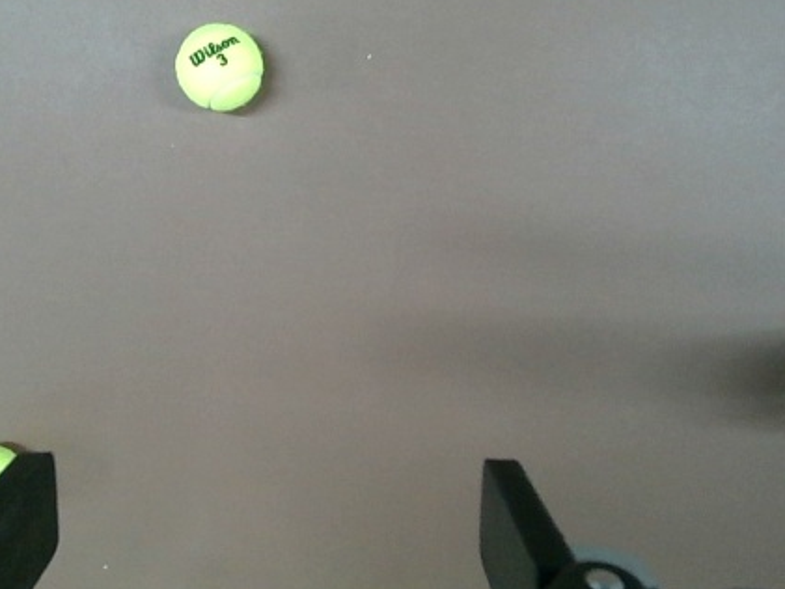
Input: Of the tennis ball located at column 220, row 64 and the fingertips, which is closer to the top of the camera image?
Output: The tennis ball located at column 220, row 64 is nearer the top of the camera image than the fingertips.
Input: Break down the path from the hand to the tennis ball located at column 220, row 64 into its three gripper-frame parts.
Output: For the jaws to reach the tennis ball located at column 220, row 64, they need to travel 0.063 meters to the left, 0.152 meters up and 0.406 meters forward.
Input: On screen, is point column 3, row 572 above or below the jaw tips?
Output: In the photo, point column 3, row 572 is below the jaw tips.
